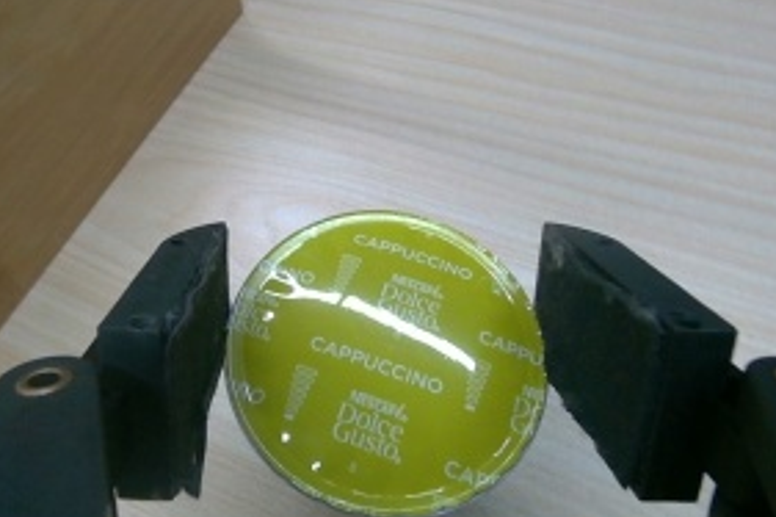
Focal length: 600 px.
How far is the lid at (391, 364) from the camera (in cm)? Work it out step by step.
Real size ≈ 4.5 cm
Endpoints: (227, 364), (542, 364)
Size in pixels = 542 - 227 = 315 px
Depth = focal length * real size / size in pixels = 600 * 4.5 / 315 = 8.6 cm
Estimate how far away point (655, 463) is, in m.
0.069
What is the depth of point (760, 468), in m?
0.057
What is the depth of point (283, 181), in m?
0.197
